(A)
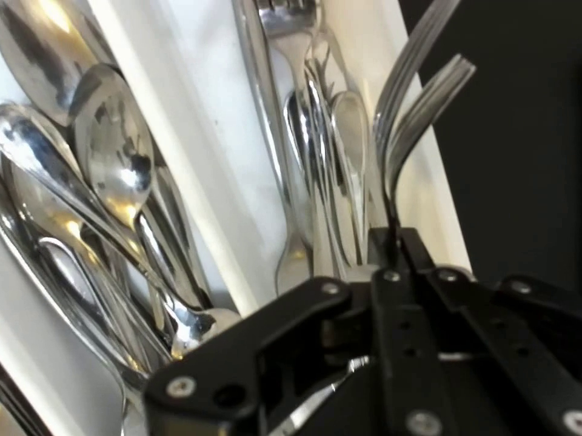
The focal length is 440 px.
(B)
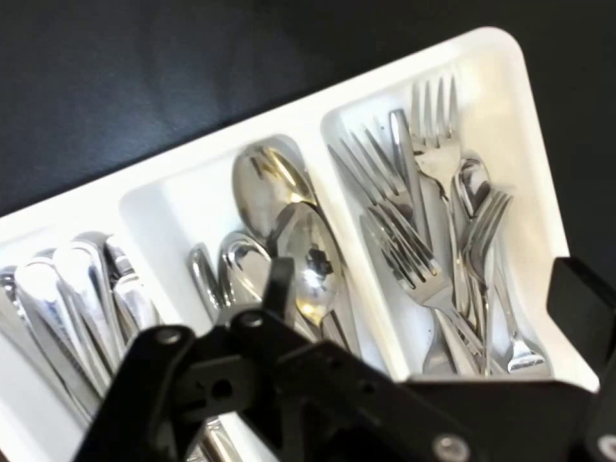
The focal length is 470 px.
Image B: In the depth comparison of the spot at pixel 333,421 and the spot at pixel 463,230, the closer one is the spot at pixel 333,421.
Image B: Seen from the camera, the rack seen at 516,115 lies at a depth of 0.206 metres.
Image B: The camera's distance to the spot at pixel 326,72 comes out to 0.242 metres.
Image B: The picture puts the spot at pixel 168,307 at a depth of 0.226 metres.
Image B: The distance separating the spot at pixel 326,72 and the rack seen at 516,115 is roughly 0.096 metres.
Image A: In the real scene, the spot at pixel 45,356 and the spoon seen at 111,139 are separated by 0.100 metres, point to point.
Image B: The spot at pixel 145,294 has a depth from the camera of 0.250 metres.
